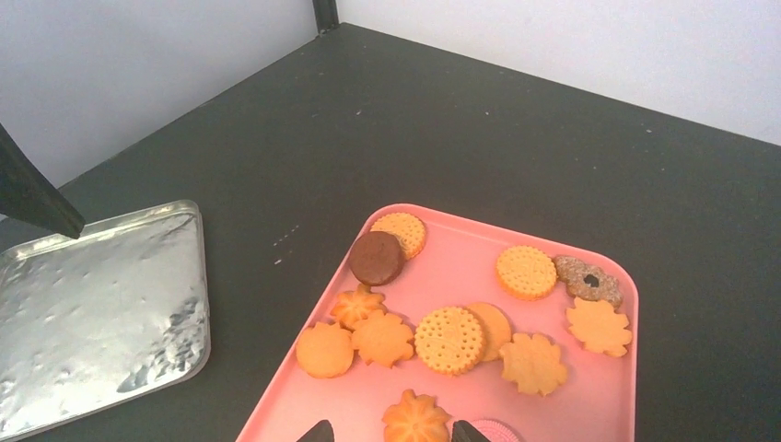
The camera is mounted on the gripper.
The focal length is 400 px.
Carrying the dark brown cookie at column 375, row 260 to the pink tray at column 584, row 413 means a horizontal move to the right in the frame.
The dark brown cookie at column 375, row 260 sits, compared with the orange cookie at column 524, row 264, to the left in the photo.
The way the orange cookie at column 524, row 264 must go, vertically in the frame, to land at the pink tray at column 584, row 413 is down.
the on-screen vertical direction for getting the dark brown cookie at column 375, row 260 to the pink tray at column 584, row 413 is down
